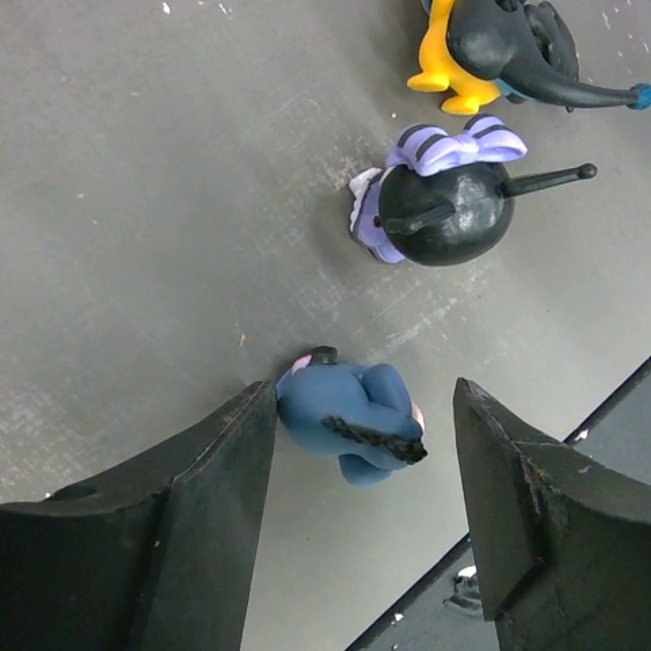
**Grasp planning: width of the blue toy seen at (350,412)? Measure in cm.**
3.2 centimeters

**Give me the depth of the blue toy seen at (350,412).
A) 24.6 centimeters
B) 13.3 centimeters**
B)

